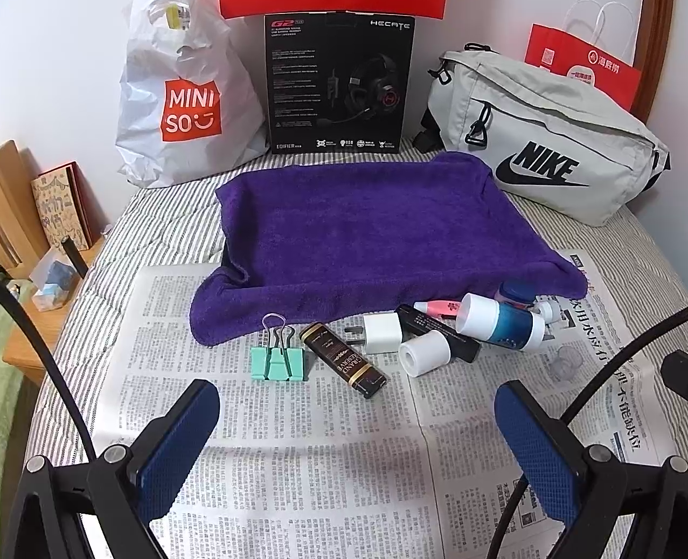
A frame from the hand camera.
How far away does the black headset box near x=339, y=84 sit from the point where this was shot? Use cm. 42.5 cm
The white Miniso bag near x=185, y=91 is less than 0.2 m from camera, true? no
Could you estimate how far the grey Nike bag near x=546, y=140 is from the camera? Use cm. 37.0 cm
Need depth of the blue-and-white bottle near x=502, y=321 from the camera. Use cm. 24.6 cm
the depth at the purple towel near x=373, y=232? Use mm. 367 mm
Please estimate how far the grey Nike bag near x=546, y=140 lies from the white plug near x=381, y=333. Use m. 0.366 m
